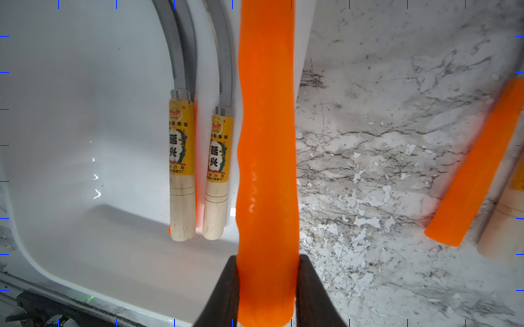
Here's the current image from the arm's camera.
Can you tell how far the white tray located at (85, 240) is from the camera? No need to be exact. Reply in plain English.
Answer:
About 20 cm from the camera.
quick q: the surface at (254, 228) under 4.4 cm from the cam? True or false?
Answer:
False
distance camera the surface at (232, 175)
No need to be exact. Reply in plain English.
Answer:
Somewhere near 21 cm.
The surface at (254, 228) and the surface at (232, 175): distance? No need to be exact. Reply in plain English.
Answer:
The distance is about 13 cm.
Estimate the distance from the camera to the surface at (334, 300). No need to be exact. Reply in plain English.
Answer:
23 cm or so.
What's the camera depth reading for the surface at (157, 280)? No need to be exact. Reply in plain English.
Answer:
19 cm, roughly.
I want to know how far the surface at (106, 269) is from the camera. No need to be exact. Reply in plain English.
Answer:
Maybe 18 cm.
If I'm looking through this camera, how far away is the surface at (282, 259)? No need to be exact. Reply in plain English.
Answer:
The depth is 8 cm.
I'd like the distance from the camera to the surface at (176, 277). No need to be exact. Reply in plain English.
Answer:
19 cm, roughly.
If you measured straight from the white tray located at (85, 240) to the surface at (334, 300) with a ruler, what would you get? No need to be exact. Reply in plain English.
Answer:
Around 29 cm.
